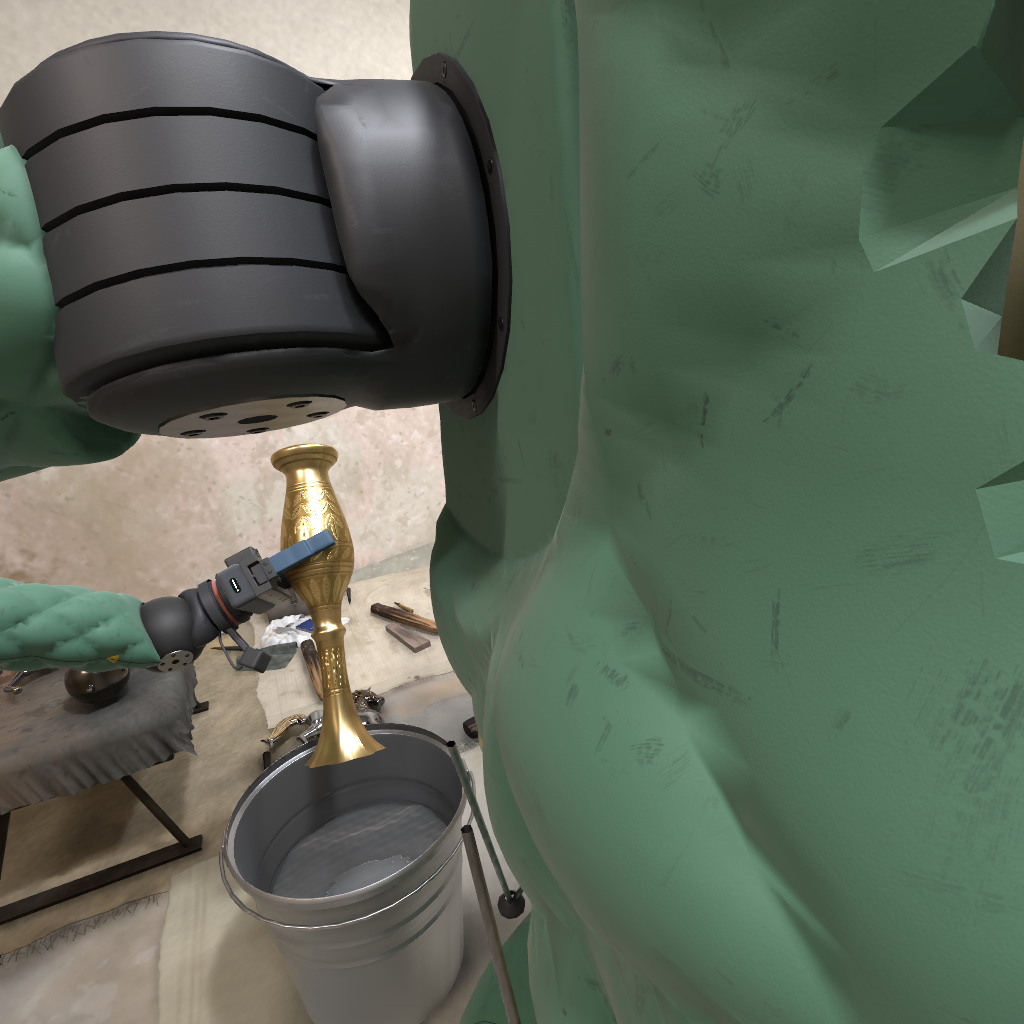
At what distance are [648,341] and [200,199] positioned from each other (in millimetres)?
165

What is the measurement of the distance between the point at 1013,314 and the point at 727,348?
44 mm

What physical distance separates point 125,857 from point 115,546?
1.018m

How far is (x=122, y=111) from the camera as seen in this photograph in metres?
0.197

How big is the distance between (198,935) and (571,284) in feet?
3.445

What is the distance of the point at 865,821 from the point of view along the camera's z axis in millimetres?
87

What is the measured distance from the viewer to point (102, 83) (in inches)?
7.73

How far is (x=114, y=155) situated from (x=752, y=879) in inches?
10.20

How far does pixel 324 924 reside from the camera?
605 millimetres

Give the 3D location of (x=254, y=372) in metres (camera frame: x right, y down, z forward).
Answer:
(-0.090, -0.049, 0.217)

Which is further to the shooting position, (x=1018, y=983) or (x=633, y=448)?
(x=633, y=448)

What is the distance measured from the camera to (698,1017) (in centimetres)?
12.2

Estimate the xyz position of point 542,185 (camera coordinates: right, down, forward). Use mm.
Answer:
(10, -107, 203)

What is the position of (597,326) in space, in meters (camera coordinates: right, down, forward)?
(0.019, -0.041, 0.136)

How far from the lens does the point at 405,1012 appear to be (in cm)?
70.9

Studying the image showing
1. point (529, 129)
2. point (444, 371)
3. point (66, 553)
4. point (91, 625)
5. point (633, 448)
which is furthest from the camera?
point (66, 553)

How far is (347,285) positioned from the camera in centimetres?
23.1

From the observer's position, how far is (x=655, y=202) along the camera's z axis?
0.368ft

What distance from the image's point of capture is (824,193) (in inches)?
3.52

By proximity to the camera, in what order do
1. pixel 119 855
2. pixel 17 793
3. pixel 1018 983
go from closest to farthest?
pixel 1018 983, pixel 17 793, pixel 119 855

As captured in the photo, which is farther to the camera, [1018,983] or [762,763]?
[762,763]

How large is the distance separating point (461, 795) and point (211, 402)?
25.79 inches
